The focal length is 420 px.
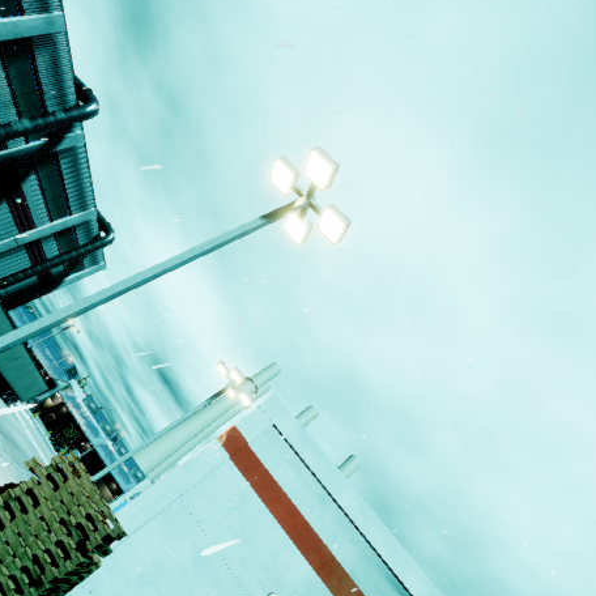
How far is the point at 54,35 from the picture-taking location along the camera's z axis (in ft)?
87.5

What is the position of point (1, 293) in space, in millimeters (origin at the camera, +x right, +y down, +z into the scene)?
(-28289, -389, 37412)

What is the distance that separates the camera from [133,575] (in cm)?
1359

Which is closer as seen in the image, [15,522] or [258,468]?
[15,522]

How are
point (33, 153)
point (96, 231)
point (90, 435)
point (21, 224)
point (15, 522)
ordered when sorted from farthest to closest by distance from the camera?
point (90, 435) > point (96, 231) > point (21, 224) > point (33, 153) > point (15, 522)

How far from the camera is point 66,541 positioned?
7166mm

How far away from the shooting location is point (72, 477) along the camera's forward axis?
7808mm

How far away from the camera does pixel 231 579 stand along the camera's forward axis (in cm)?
1446

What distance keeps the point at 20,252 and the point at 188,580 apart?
33522mm

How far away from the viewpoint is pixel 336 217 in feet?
32.2

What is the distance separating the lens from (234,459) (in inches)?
669

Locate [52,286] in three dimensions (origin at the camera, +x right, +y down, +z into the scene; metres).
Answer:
(-25.58, -1.07, 41.38)

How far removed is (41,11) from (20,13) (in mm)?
1233

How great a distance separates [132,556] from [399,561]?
34.3ft

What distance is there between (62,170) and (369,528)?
34.1 metres

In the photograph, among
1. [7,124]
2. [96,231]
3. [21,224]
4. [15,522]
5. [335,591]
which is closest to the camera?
[15,522]

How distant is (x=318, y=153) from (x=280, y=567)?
578 inches

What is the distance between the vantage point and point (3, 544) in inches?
270

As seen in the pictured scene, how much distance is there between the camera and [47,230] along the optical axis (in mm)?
36102

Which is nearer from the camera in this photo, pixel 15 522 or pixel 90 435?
pixel 15 522

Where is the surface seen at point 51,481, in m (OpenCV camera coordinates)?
(-5.36, 3.98, 8.24)

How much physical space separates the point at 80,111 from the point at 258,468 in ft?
89.8

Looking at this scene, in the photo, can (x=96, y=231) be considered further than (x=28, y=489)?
Yes
